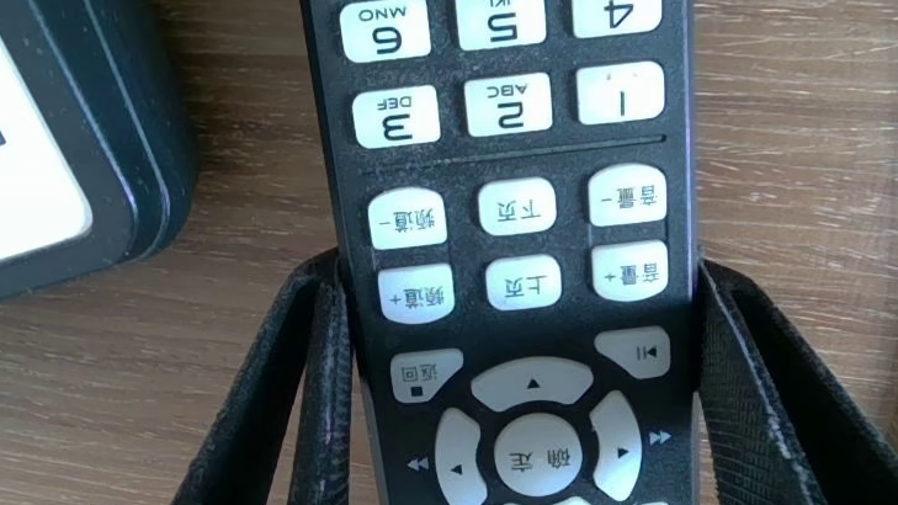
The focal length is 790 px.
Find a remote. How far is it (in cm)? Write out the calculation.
Position in the image: (517, 116)
Endpoints: (352, 307), (691, 298)
Size in pixels = sqrt((691 - 352)**2 + (307 - 298)**2) = 339 px
Real size ~ 5.3 cm
Distance from the camera = focal length * real size / size in pixels = 790 * 5.3 / 339 = 12.4 cm
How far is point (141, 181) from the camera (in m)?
0.119
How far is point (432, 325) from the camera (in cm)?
12.7
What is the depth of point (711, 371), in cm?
12.4
